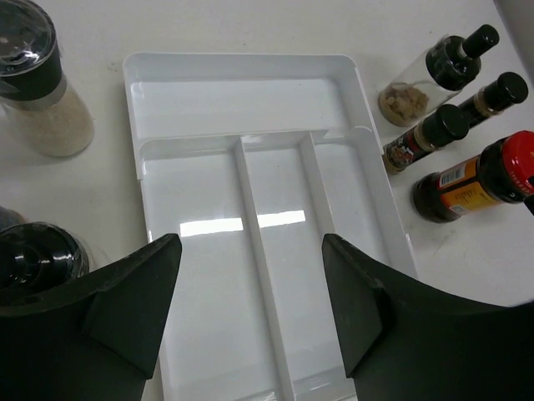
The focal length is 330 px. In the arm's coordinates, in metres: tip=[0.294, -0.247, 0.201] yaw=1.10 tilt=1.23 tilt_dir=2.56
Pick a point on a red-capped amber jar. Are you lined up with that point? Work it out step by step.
Red-capped amber jar: at (484, 179)
Where the gripper would land, going straight down: (199, 281)
Error right in the picture ≈ 0.263 m
Error up in the picture ≈ 0.097 m
Picture right, in the arm's axes = (cos(yaw), sin(yaw)) = (cos(1.10), sin(1.10)) = (0.454, 0.891)
Picture up, in the arm's axes = (-sin(yaw), cos(yaw)) = (-0.891, 0.454)
Move = error right * picture right + error up * picture up = 0.263 * (0.454, 0.891) + 0.097 * (-0.891, 0.454) = (0.033, 0.278) m
Target = tip + move = (0.294, -0.247) + (0.033, 0.278) = (0.327, 0.031) m
Length of the move = sqrt(0.033^2 + 0.278^2) = 0.280 m
Lined up (within 0.02 m)? 0.280 >= 0.02, so no
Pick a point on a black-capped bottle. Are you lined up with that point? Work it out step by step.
Black-capped bottle: at (33, 255)
Where the gripper would land, going straight down: (199, 281)
Error right in the picture ≈ -0.106 m
Error up in the picture ≈ 0.000 m
Picture right, in the arm's axes = (cos(yaw), sin(yaw)) = (cos(1.10), sin(1.10)) = (0.454, 0.891)
Picture up, in the arm's axes = (-sin(yaw), cos(yaw)) = (-0.891, 0.454)
Move = error right * picture right + error up * picture up = -0.106 * (0.454, 0.891) + 0.000 * (-0.891, 0.454) = (-0.048, -0.094) m
Target = tip + move = (0.294, -0.247) + (-0.048, -0.094) = (0.246, -0.341) m
Length of the move = sqrt((-0.048)^2 + (-0.094)^2) = 0.106 m
Lined up (within 0.02 m)? 0.106 >= 0.02, so no
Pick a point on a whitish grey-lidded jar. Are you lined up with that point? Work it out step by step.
Whitish grey-lidded jar: at (41, 88)
Where the gripper would land, going straight down: (199, 281)
Error right in the picture ≈ -0.129 m
Error up in the picture ≈ 0.117 m
Picture right, in the arm's axes = (cos(yaw), sin(yaw)) = (cos(1.10), sin(1.10)) = (0.454, 0.891)
Picture up, in the arm's axes = (-sin(yaw), cos(yaw)) = (-0.891, 0.454)
Move = error right * picture right + error up * picture up = -0.129 * (0.454, 0.891) + 0.117 * (-0.891, 0.454) = (-0.163, -0.062) m
Target = tip + move = (0.294, -0.247) + (-0.163, -0.062) = (0.131, -0.309) m
Length of the move = sqrt((-0.163)^2 + (-0.062)^2) = 0.174 m
Lined up (within 0.02 m)? 0.174 >= 0.02, so no
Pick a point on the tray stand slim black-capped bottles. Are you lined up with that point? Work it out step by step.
Tray stand slim black-capped bottles: at (438, 70)
Where the gripper would land, going straight down: (199, 281)
Error right in the picture ≈ 0.236 m
Error up in the picture ≈ 0.224 m
Picture right, in the arm's axes = (cos(yaw), sin(yaw)) = (cos(1.10), sin(1.10)) = (0.454, 0.891)
Picture up, in the arm's axes = (-sin(yaw), cos(yaw)) = (-0.891, 0.454)
Move = error right * picture right + error up * picture up = 0.236 * (0.454, 0.891) + 0.224 * (-0.891, 0.454) = (-0.092, 0.312) m
Target = tip + move = (0.294, -0.247) + (-0.092, 0.312) = (0.202, 0.065) m
Length of the move = sqrt((-0.092)^2 + 0.312^2) = 0.325 m
Lined up (within 0.02 m)? 0.325 >= 0.02, so no
